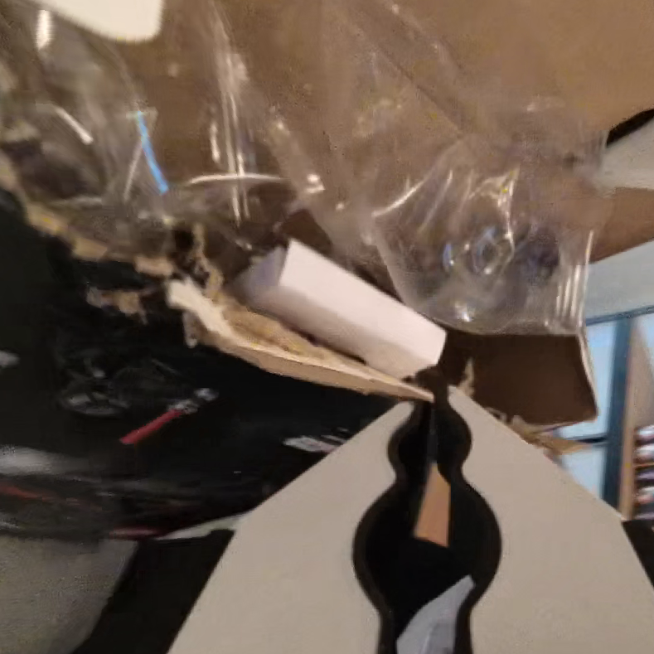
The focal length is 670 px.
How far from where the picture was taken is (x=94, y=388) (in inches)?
7.67

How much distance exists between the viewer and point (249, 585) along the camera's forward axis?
0.274 ft

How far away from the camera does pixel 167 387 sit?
0.191 meters

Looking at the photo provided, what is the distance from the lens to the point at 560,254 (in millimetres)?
196

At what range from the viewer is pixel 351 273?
15.4 centimetres

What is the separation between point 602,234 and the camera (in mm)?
212

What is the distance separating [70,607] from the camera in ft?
1.159

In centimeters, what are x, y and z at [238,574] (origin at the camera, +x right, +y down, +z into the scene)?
(-1.1, 3.3, 8.6)

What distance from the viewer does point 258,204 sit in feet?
0.465

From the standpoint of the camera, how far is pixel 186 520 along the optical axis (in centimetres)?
30.5
